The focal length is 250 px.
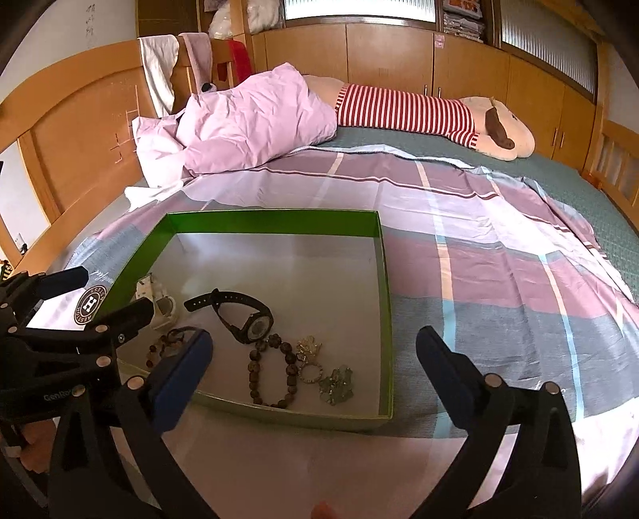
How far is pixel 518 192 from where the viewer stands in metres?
0.42

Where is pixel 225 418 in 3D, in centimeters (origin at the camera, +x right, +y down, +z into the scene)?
(-7.7, 13.6, 17.0)

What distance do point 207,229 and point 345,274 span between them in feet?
0.60

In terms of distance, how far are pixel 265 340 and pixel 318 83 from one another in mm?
883

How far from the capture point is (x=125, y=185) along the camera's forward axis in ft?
1.60

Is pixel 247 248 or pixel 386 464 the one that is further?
pixel 247 248

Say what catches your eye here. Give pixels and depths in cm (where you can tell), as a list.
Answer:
- striped plush toy [431, 111]: 68.3 cm
- black watch [251, 319]: 21.2 cm
- brown bead bracelet [275, 375]
- small gold ornament [308, 345]: 21.7 cm

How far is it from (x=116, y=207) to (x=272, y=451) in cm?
61.8

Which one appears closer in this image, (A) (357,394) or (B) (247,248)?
(A) (357,394)

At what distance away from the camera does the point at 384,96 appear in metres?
0.72

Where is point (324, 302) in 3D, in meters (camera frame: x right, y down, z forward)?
(0.010, 0.044, 0.259)

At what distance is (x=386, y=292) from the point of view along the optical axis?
0.577ft

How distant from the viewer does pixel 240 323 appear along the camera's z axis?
9.54 inches

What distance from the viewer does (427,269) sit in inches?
11.09

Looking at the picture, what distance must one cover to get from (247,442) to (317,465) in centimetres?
5.9

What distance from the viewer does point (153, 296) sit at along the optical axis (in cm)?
20.6

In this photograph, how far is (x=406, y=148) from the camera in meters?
0.61

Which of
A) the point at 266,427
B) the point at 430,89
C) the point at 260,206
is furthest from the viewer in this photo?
the point at 430,89
